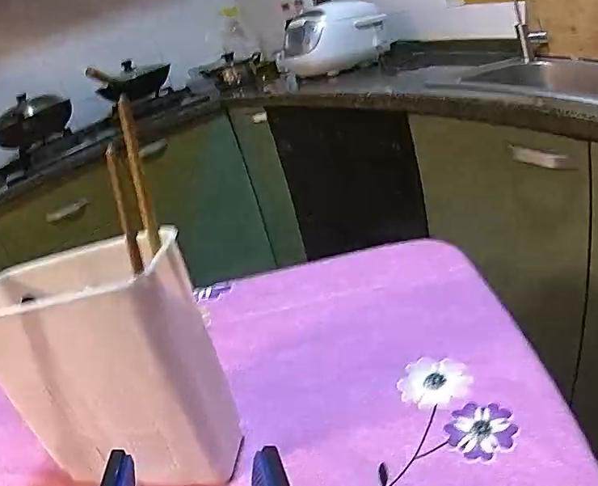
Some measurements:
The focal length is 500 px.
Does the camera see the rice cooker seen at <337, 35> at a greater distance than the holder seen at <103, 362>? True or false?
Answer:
True.
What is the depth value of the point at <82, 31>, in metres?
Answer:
1.870 m, roughly.
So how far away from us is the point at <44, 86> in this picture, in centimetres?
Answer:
183.1 cm or so.
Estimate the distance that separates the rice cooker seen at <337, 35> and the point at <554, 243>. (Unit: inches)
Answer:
The distance is about 34.9 in.
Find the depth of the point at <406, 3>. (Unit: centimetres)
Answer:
It's 150.9 cm away.
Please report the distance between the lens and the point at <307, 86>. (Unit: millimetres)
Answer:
Somewhere near 1351 mm.
